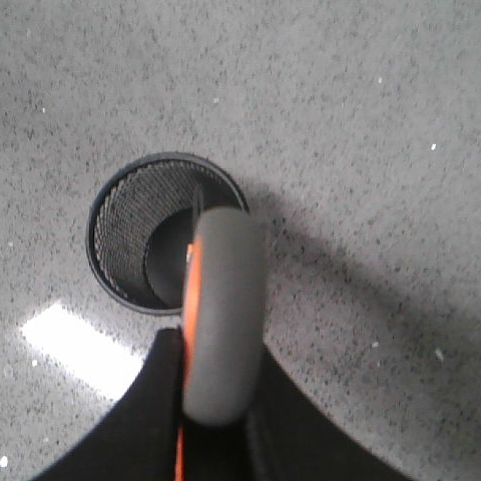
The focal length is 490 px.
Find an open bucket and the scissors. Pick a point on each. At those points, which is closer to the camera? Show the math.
Open bucket: pixel (138, 235), depth ≈ 32.8 cm
Scissors: pixel (221, 311), depth ≈ 7.3 cm
Compare the depths: 7.3 < 32.8
Answer: scissors
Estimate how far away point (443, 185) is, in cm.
32.9
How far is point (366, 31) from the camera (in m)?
0.367
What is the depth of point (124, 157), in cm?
37.2
